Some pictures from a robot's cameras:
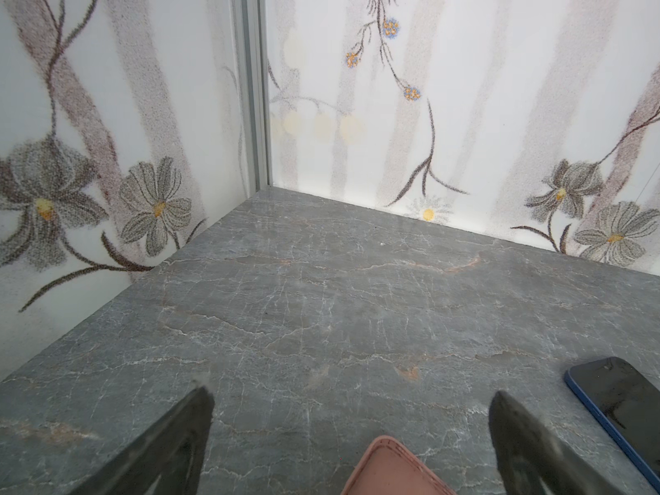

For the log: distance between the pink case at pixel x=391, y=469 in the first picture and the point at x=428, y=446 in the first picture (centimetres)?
3.2 centimetres.
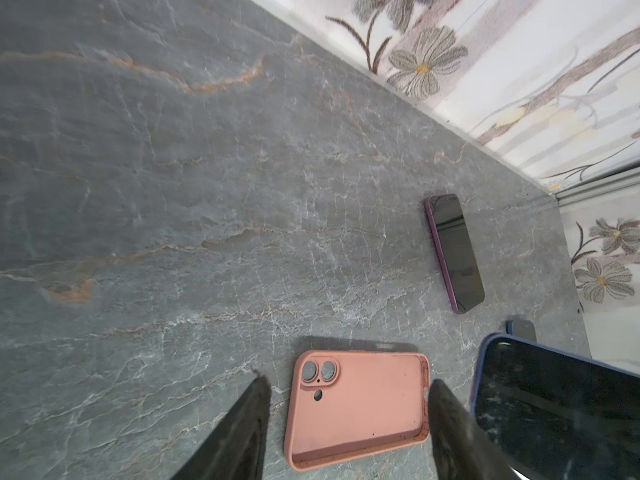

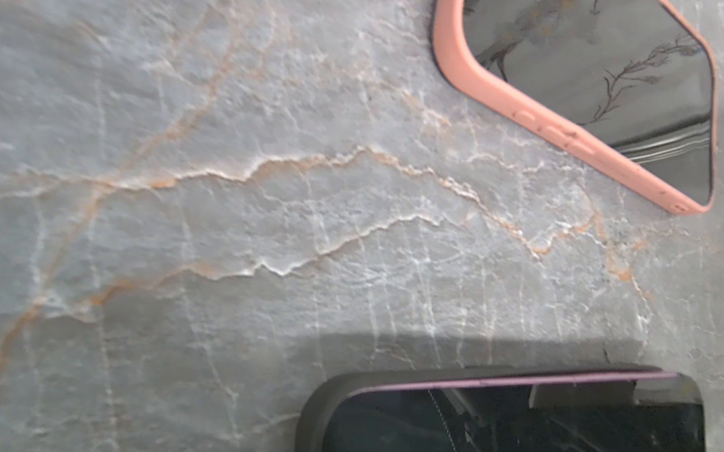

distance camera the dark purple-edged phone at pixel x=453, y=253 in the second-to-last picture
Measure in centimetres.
33.2 centimetres.
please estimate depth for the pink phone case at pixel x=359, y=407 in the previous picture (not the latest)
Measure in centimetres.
22.8 centimetres.
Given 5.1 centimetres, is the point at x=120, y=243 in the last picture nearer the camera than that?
No.
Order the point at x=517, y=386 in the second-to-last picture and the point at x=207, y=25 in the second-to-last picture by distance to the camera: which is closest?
The point at x=517, y=386 in the second-to-last picture.
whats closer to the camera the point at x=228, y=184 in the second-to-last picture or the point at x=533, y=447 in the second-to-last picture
The point at x=533, y=447 in the second-to-last picture.
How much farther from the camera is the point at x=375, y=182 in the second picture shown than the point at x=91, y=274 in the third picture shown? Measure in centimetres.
21.9 centimetres.
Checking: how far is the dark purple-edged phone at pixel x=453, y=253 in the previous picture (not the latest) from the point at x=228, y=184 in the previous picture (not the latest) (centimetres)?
27.6 centimetres.
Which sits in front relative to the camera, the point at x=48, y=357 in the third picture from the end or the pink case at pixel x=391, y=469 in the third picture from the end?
The pink case at pixel x=391, y=469 in the third picture from the end.
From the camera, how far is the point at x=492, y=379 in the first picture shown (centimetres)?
22.9 centimetres.
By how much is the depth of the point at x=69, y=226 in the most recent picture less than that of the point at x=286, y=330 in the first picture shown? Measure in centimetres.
17.6 centimetres.
